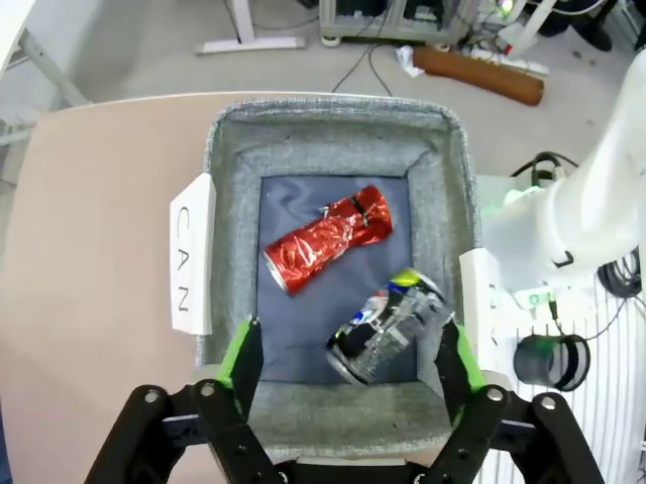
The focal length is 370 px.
the spot at column 278, row 24 depth (from camera)	1.436 metres
the CAN basket @ column 443, row 183 depth (from camera)	0.349 metres
the black can @ column 389, row 324 depth (from camera)	0.313 metres
the red can @ column 329, row 239 depth (from camera)	0.332 metres
the spot at column 612, row 399 depth (from camera)	0.473 metres
